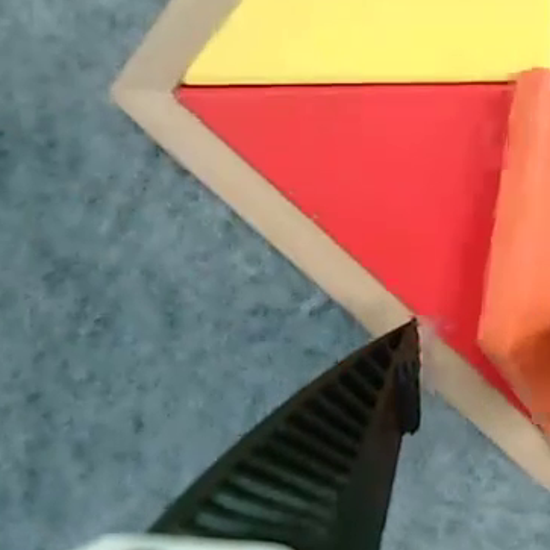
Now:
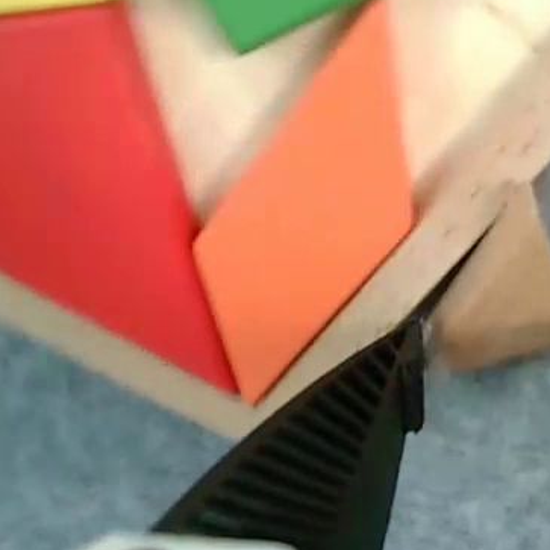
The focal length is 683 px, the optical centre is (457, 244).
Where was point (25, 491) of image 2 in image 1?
hidden
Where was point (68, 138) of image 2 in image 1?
[475, 183]
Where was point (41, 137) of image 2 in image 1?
[454, 179]
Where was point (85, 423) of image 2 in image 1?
hidden
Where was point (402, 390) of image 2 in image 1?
on the gripper
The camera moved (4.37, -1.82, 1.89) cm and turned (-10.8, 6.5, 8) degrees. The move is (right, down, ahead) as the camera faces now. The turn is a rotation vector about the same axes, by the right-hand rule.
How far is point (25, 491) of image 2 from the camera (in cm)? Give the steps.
Match in image 1: hidden, so can't triangulate
Estimated depth ≈ 14.9 cm
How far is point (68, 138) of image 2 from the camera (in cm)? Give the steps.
Match in image 1: (475, 183)
Lens distortion: small
Corrected for the turn = (475, 183) rotated by (10.8, -6.5, -8) degrees = (378, 53)
Shift in x = 378 - 68 = 310 px
Pixels from centre = 378 - 457 = -79 px
Depth = (focal length * move right - pixels from centre * move ahead) / shift = (683 * 4.37 - (-79) * 1.89) / 310 = (2984.71 - (-149.31)) / 310 = 3134.02 / 310 = 10.1 cm
